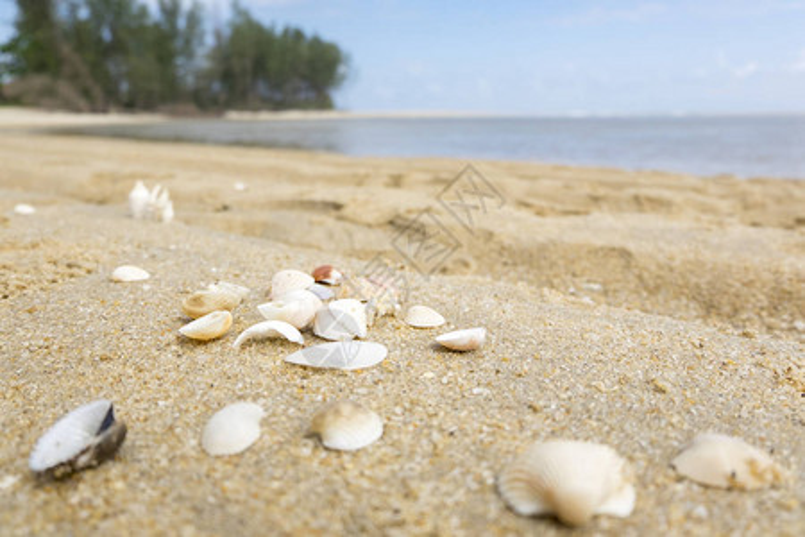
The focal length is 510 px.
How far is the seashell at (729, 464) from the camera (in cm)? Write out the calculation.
Edges: (680, 451), (786, 477)
Physical span: about 2.7 cm
Span in pixels = sqrt((786 - 680)^2 + (477 - 451)^2) = 109 px
Depth = focal length * physical span / span in pixels = 510 * 2.7 / 109 = 12.6 cm
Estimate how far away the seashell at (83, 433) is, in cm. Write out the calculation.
Edges: (30, 470), (118, 418)
Physical span: about 2.6 cm
Span in pixels = sqrt((118 - 30)^2 + (470 - 418)^2) = 102 px
Depth = focal length * physical span / span in pixels = 510 * 2.6 / 102 = 13.0 cm
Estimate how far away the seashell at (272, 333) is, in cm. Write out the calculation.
Edges: (232, 344), (304, 341)
Physical span: about 2.7 cm
Span in pixels = sqrt((304 - 232)^2 + (344 - 341)^2) = 72 px
Depth = focal length * physical span / span in pixels = 510 * 2.7 / 72 = 19.1 cm
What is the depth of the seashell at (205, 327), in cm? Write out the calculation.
Edges: (180, 336), (232, 313)
Physical span: about 2.2 cm
Span in pixels = sqrt((232 - 180)^2 + (336 - 313)^2) = 57 px
Depth = focal length * physical span / span in pixels = 510 * 2.2 / 57 = 19.7 cm
